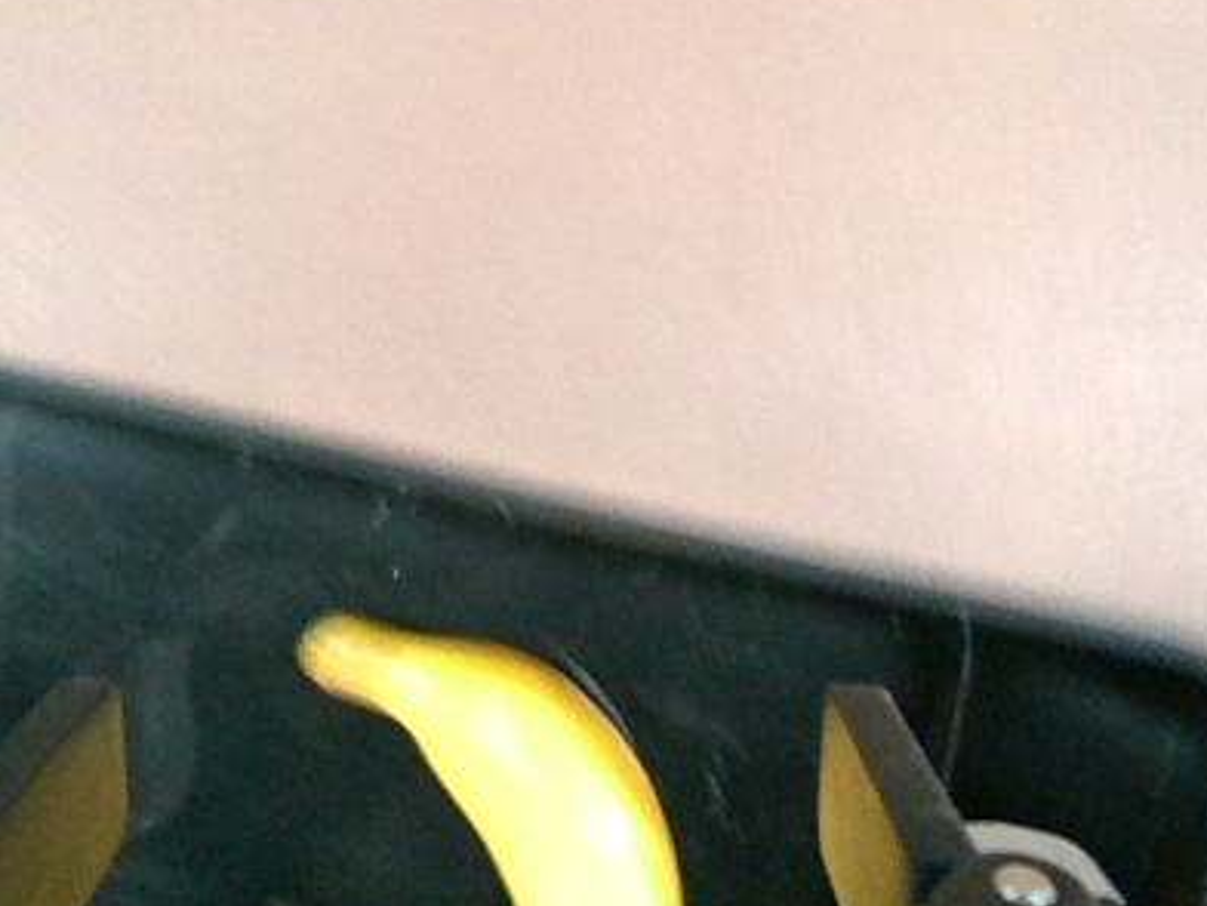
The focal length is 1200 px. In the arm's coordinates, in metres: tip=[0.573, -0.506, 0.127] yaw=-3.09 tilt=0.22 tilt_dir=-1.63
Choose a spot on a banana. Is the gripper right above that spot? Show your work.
Banana: at (549, 784)
Going straight down, the gripper lands at: (496, 635)
Gap right in the image ~ 0.012 m
Gap up in the image ~ -0.027 m
Image right, in the arm's axes = (cos(yaw), sin(yaw)) = (cos(-3.09), sin(-3.09)) = (-0.999, -0.052)
Image up, in the arm's axes = (-sin(yaw), cos(yaw)) = (0.052, -0.999)
Move = gap right * image right + gap up * image up = 0.012 * (-0.999, -0.052) + (-0.027) * (0.052, -0.999) = (-0.013, 0.026) m
New position = tip + move = (0.573, -0.506) + (-0.013, 0.026) = (0.560, -0.480) m
Length of the move = sqrt((-0.013)**2 + 0.026**2) = 0.029 m
Lined up (within 0.02 m)? 0.029 >= 0.02, so no
